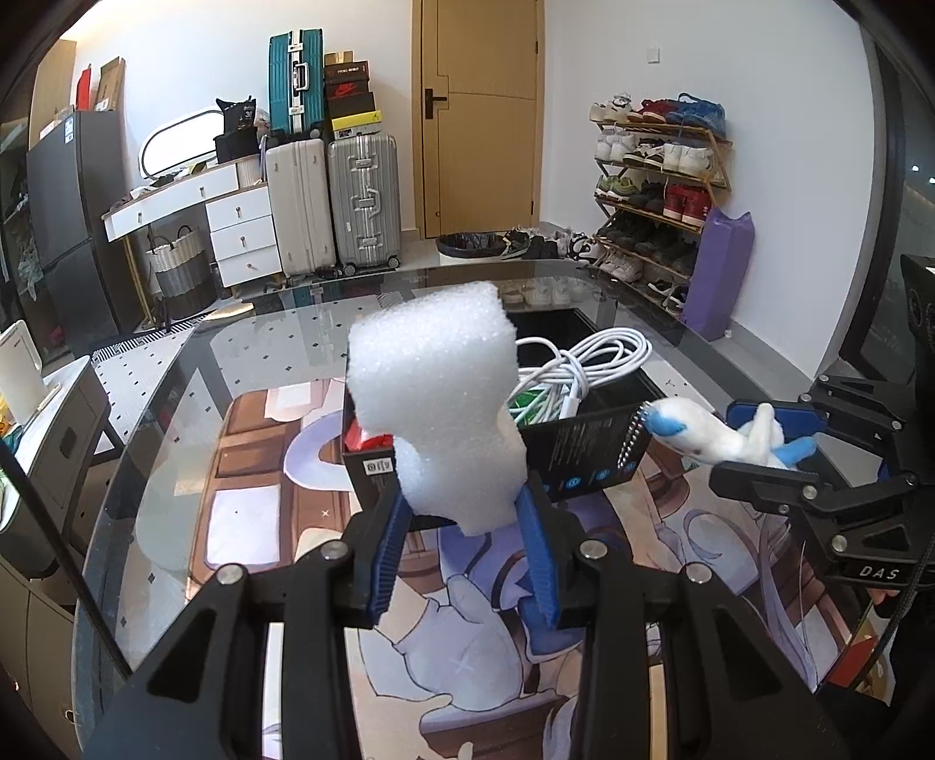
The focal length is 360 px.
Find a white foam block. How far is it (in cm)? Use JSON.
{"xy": [439, 403], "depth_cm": 7.7}
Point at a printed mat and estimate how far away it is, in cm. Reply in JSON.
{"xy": [480, 613], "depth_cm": 16.0}
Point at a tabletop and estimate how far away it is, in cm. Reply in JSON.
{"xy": [175, 409], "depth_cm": 28.4}
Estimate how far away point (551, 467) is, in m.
0.191
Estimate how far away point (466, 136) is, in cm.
193.8
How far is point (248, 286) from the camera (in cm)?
161.4
